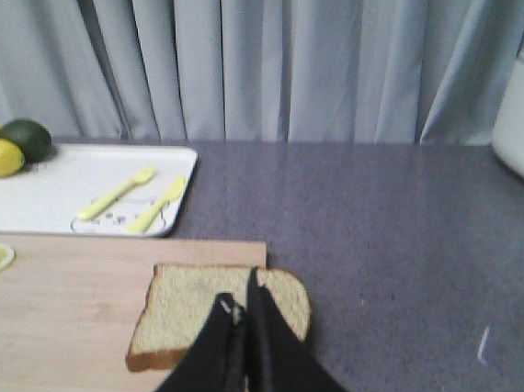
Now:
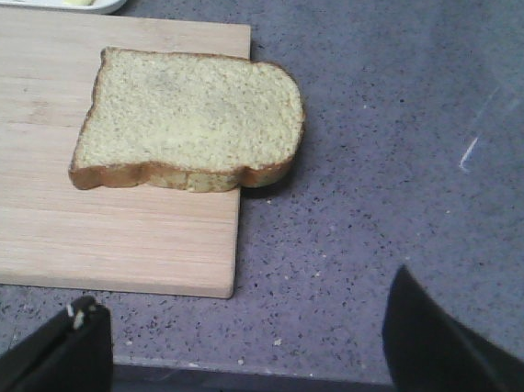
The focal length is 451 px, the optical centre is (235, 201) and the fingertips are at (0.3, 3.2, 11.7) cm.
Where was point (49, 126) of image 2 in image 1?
[110, 322]
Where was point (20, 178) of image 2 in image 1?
[86, 364]
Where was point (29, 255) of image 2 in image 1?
out of view
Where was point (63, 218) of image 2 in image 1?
out of view
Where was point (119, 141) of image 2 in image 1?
[165, 332]
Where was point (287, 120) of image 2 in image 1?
[298, 313]
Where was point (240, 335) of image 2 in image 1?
out of view
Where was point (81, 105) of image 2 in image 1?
[136, 305]
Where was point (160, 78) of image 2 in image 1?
[198, 284]
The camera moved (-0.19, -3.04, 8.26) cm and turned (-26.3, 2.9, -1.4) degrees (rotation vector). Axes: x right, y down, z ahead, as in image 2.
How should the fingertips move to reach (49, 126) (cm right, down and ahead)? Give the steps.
Match in image 1: (110, 322)
Lens distortion: small
With the camera's turn undone = (110, 322) rotated by (26.3, -2.9, 1.4) degrees = (86, 108)
Disparity in x = 86 − 49 = 37 px
Pixels from centre = 86 − 235 = -149 px
Depth = (focal length × move right − pixels from centre × move ahead) ÷ disparity = (451 × (-0.19) − (-149) × 8.26) ÷ 37 = (-85.69 − (-1230.74)) ÷ 37 = 1145.05 ÷ 37 = 30.9 cm
Right of the camera = (x − centre x) × depth ÷ focal length = (49 − 235) × 30.9 ÷ 451 = -12.7 cm
Down from the camera = (y − centre y) × depth ÷ focal length = (126 − 201) × 30.9 ÷ 451 = -5.1 cm
Offset = (right, down, depth) − fingertips = (-12.7, -5.1, 30.9) − (0.3, 3.2, 11.7) = (-13.0, -8.3, 19.2) cm
Between the fingers? no
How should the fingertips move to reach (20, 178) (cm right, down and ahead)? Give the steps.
Match in image 1: (86, 364)
Lens distortion: small
With the camera's turn undone = (86, 364) rotated by (26.3, -2.9, 1.4) degrees = (67, 147)
Disparity in x = 67 − 20 = 47 px
Pixels from centre = 67 − 235 = -168 px
Depth = (focal length × move right − pixels from centre × move ahead) ÷ disparity = (451 × (-0.19) − (-168) × 8.26) ÷ 47 = (-85.69 − (-1387.68)) ÷ 47 = 1301.99 ÷ 47 = 27.7 cm
Right of the camera ≈ -13.0 cm
Down from the camera ≈ -1.4 cm
Offset = (right, down, depth) − fingertips = (-13.0, -1.4, 27.7) − (0.3, 3.2, 11.7) = (-13.3, -4.6, 16.0) cm
Between the fingers? no
